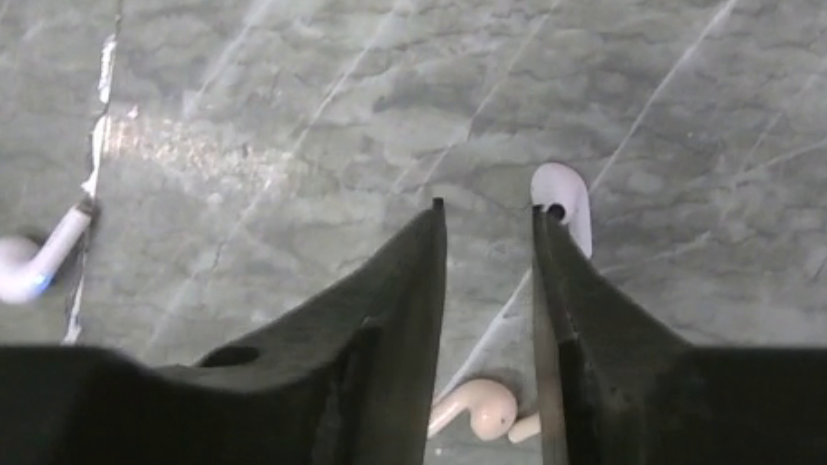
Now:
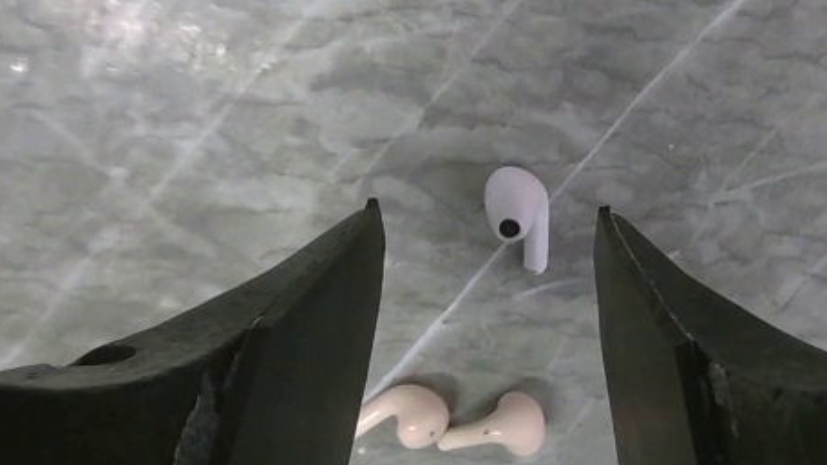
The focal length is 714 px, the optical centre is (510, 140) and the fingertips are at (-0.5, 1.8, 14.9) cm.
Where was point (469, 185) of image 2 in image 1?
[516, 185]
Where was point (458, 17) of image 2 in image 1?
[494, 37]
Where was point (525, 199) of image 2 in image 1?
[567, 193]
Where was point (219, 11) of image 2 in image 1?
[295, 51]
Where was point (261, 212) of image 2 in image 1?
[336, 225]
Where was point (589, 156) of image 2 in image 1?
[618, 149]
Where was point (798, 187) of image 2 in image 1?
[810, 162]
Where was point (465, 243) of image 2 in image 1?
[518, 239]
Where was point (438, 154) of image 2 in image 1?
[487, 159]
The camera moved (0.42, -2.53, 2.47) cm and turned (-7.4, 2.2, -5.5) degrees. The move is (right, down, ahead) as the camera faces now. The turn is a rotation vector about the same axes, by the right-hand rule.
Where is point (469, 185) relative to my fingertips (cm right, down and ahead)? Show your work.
In image 1: (516, 185)
Lens distortion: small
Corrected for the turn = (516, 185) rotated by (7.4, -2.2, 5.5) degrees = (489, 92)
Disparity in y = 92 − 185 = -93 px
Pixels from centre = 92 − 140 = -48 px
Depth = (focal length × move down − pixels from centre × move ahead) / disparity = (714 × (-2.53) − (-48) × 2.47) / (-93) = (-1806.42 − (-118.56)) / (-93) = -1687.86 / (-93) = 18.1 cm
Right of the camera = (x − centre x) × depth / focal length = (469 − 510) × 18.1 / 714 = -1.0 cm
Down from the camera = (y − centre y) × depth / focal length = (185 − 140) × 18.1 / 714 = 1.1 cm
From the fingertips = (right, down, depth) − fingertips = (-1.0, 1.1, 18.1) − (-0.5, 1.8, 14.9) = (-0.5, -0.7, 3.2) cm
Between the fingers? no
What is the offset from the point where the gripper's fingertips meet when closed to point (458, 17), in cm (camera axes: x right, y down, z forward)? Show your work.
In image 1: (494, 37)
Lens distortion: small
Corrected for the turn = (494, 37) rotated by (7.4, -2.2, 5.5) degrees = (480, -62)
Disparity in y = -62 − 17 = -79 px
Pixels from centre = -62 − 140 = -202 px
Depth = (focal length × move down − pixels from centre × move ahead) / disparity = (714 × (-2.53) − (-202) × 2.47) / (-79) = (-1806.42 − (-498.94)) / (-79) = -1307.48 / (-79) = 16.6 cm
Right of the camera = (x − centre x) × depth / focal length = (458 − 510) × 16.6 / 714 = -1.2 cm
Down from the camera = (y − centre y) × depth / focal length = (17 − 140) × 16.6 / 714 = -2.9 cm
From the fingertips = (right, down, depth) − fingertips = (-1.2, -2.9, 16.6) − (-0.5, 1.8, 14.9) = (-0.7, -4.7, 1.7) cm
Between the fingers? no
